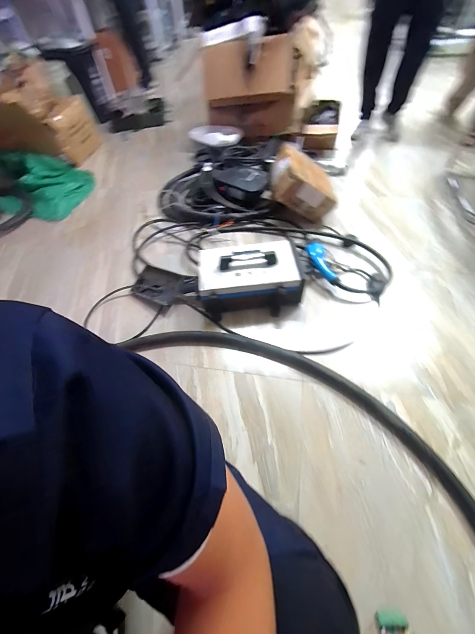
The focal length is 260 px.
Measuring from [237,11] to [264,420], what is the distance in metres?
2.25

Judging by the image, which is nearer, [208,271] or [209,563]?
[209,563]

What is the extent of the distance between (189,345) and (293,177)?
37.47 inches

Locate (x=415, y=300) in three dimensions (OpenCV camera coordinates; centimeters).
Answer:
(79.2, -7.4, 117.3)

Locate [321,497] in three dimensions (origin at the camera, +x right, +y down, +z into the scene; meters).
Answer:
(0.248, 0.529, 0.774)

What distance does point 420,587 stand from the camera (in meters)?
0.66

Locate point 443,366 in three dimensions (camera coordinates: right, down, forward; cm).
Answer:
(79.6, 19.1, 101.5)

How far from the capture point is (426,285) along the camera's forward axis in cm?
121.4

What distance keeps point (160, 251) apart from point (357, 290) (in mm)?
1027

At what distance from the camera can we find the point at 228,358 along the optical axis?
3.352ft

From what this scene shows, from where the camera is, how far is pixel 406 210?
5.335 ft

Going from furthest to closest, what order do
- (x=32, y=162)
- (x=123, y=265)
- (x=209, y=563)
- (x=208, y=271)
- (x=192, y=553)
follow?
(x=32, y=162) → (x=123, y=265) → (x=208, y=271) → (x=209, y=563) → (x=192, y=553)

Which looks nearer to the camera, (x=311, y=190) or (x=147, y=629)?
(x=147, y=629)

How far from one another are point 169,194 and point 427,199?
1661mm

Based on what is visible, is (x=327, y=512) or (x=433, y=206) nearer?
(x=327, y=512)

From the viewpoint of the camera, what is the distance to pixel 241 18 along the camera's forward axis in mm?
1584

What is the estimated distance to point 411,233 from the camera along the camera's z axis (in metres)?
1.52

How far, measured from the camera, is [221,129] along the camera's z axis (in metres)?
1.97

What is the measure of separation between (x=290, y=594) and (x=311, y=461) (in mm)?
559

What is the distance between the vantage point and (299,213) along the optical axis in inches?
57.96

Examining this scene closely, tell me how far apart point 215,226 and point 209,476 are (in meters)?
1.42

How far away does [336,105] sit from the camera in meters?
2.23

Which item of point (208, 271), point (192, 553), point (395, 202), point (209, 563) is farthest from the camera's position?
point (395, 202)
